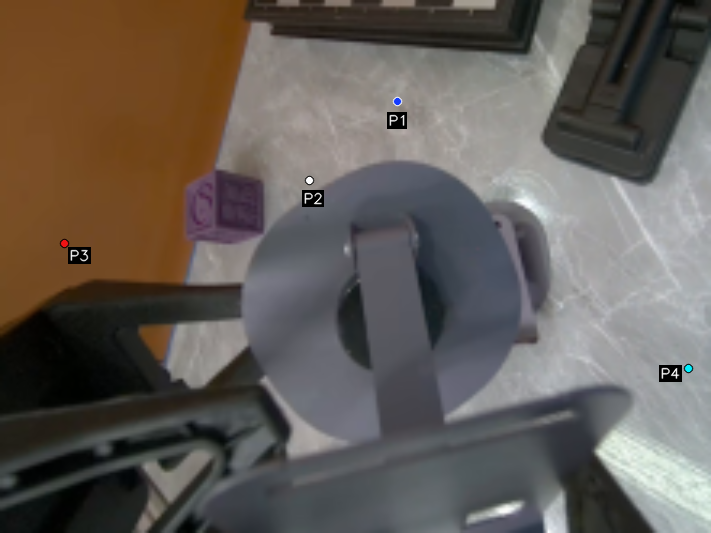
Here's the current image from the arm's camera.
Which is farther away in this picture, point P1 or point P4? point P1
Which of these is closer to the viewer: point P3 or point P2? point P2
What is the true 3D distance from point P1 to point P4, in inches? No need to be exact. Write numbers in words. eleven inches
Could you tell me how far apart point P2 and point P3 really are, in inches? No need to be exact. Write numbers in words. twelve inches
